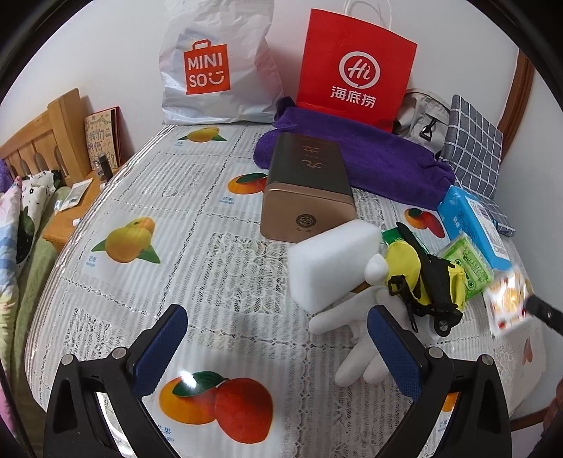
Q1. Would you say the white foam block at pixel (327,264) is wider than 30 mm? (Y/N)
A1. Y

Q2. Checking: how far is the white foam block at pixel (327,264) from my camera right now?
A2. 148 mm

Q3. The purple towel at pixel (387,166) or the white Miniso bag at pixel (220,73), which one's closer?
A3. the white Miniso bag

